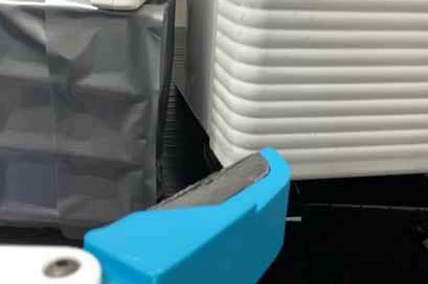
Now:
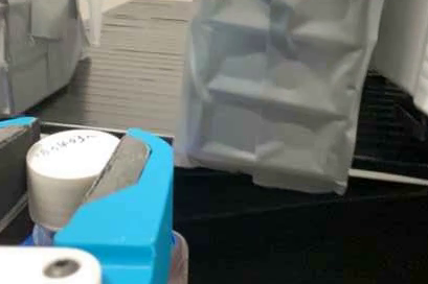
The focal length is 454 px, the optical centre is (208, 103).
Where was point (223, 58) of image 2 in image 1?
[8, 113]
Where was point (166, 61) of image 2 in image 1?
hidden
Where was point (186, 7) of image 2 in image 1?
hidden
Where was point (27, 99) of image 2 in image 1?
out of view
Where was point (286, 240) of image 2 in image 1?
hidden
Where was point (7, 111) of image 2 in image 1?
out of view
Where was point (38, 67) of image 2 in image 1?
out of view
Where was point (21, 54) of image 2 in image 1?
out of view
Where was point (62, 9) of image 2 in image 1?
out of view
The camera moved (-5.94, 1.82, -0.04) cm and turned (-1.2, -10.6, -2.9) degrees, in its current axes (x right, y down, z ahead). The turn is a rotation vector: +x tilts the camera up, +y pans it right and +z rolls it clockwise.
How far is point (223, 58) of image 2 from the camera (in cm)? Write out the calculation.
In image 1: (8, 113)
Lens distortion: small
Corrected for the turn = (8, 113) rotated by (1.2, 10.6, 2.9) degrees = (102, 96)
Disparity in x = 102 − 223 = -121 px
Pixels from centre = 102 − 208 = -106 px
Depth = (focal length × move right − pixels from centre × move ahead) ÷ disparity = (454 × (-5.94) − (-106) × (-0.04)) ÷ (-121) = (-2696.76 − 4.24) ÷ (-121) = -2701 ÷ (-121) = 22.3 cm
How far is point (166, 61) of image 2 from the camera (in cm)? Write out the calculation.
In image 1: hidden, so can't triangulate
Depth by eye ≈ 44.6 cm
